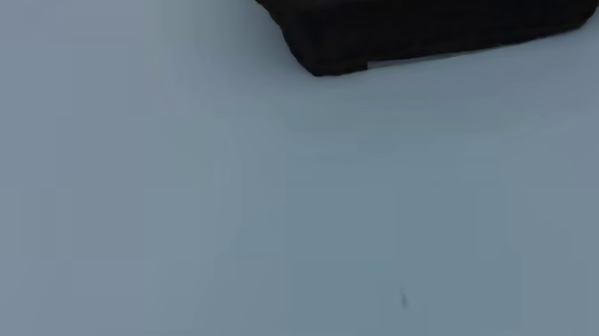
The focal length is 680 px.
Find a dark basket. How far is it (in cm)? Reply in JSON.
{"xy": [448, 24], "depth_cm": 50.4}
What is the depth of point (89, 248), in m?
0.472
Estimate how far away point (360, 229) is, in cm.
47.4
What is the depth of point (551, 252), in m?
0.460
